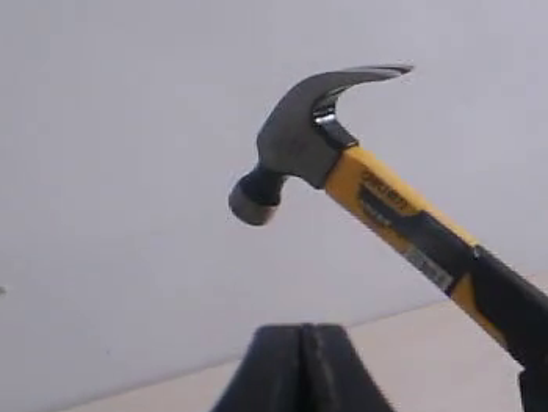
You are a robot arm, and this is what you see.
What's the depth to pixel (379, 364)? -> 0.759 m
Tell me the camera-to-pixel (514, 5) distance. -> 0.697 m
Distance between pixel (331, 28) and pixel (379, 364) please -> 0.336 m
